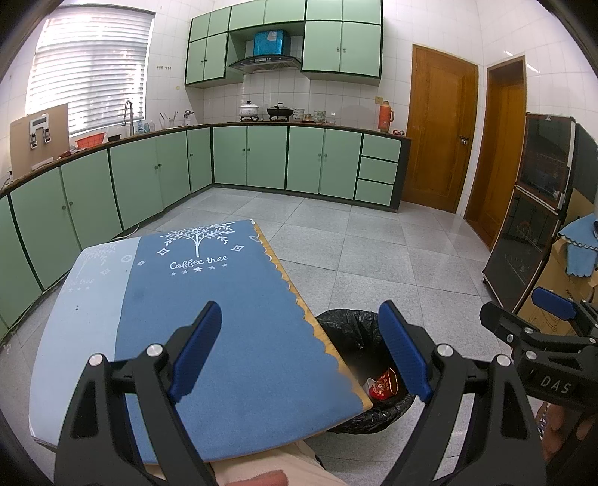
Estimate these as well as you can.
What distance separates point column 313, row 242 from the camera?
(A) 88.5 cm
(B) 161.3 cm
(B) 161.3 cm
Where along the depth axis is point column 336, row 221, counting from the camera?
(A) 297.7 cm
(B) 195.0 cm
(B) 195.0 cm
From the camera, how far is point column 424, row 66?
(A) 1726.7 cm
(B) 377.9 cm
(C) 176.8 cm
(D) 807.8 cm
(C) 176.8 cm
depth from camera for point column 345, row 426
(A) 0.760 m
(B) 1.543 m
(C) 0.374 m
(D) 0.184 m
(C) 0.374 m
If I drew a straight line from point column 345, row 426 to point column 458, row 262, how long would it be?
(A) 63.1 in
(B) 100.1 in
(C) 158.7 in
(A) 63.1 in
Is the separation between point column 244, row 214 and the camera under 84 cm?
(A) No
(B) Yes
(A) No
